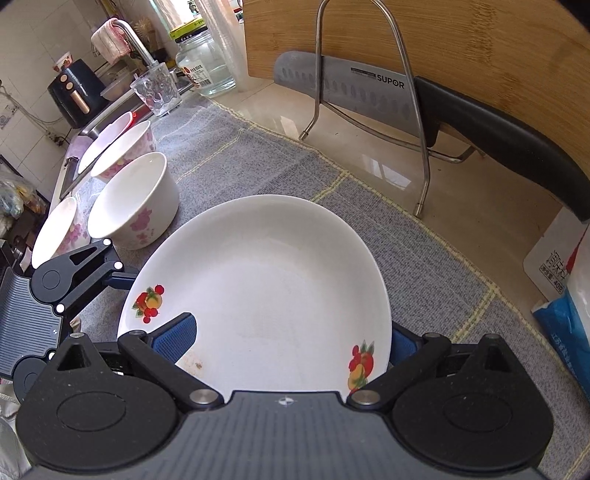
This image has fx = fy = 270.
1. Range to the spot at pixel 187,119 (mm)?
384mm from the camera.
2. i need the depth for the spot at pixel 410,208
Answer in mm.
It's roughly 183mm from the lens.
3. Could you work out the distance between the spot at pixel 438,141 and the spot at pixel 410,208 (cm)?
Around 8.8cm, point to point.
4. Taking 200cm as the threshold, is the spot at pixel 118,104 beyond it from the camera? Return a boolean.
False
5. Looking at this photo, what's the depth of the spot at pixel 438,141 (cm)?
It's about 20.6cm away.
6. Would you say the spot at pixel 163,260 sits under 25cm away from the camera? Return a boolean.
True
